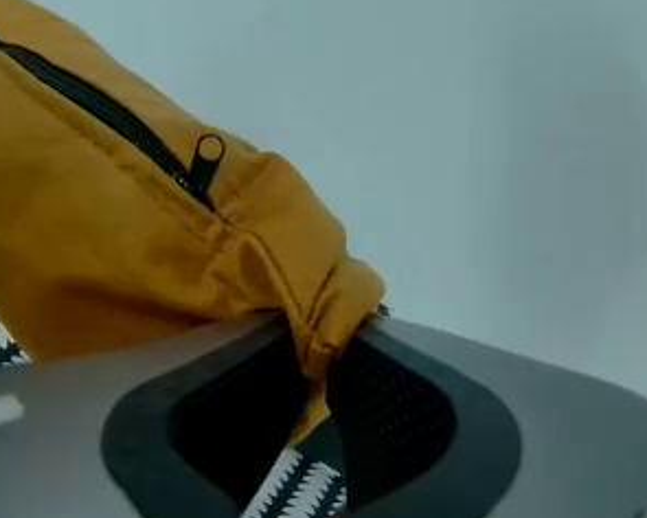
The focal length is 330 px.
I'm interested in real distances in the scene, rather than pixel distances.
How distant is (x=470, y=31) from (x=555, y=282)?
1.134 feet

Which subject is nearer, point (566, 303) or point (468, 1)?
point (468, 1)

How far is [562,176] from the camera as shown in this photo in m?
0.34

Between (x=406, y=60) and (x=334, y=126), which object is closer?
(x=406, y=60)

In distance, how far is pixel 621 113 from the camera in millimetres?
280

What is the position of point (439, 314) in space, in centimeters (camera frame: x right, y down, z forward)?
(17.2, 8.9, 50.3)

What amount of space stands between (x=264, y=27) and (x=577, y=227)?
525mm

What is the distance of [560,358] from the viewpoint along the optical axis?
0.45m

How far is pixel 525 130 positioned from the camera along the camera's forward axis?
0.34m

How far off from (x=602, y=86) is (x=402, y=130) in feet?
0.83

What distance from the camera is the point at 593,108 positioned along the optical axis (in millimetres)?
293

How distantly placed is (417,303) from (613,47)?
1.412ft

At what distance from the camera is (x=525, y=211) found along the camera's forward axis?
15.13 inches

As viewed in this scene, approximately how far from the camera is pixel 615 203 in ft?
1.08

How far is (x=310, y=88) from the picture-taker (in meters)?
0.43

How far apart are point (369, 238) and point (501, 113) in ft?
0.83

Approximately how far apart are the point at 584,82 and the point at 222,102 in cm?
53.3

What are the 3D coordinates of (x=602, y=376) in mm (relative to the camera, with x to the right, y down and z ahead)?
(414, 207, 436)

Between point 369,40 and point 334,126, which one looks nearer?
point 369,40

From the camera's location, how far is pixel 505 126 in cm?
34.7

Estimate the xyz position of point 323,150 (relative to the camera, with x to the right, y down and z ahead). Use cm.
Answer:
(0.0, -15.6, 46.5)
